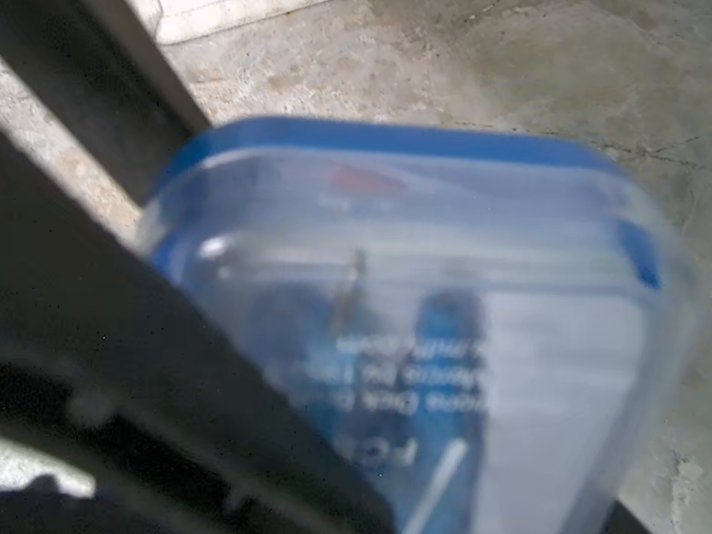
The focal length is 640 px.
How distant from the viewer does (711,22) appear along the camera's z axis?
0.29m

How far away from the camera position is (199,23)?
0.31 metres

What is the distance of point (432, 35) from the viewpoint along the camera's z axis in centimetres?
30.2

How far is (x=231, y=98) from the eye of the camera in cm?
30.3

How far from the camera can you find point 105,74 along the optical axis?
2.42 inches

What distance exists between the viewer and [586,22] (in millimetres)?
298

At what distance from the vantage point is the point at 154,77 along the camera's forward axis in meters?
0.06

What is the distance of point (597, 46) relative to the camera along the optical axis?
0.30 m

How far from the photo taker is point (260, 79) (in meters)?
0.30
